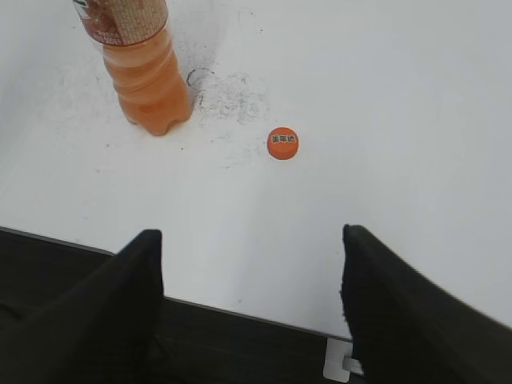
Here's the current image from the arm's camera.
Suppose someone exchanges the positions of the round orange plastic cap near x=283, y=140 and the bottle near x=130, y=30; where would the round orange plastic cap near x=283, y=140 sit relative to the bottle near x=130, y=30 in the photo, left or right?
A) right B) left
B
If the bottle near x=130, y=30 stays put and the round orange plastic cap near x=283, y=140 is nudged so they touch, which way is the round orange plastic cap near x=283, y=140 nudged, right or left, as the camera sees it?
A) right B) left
B
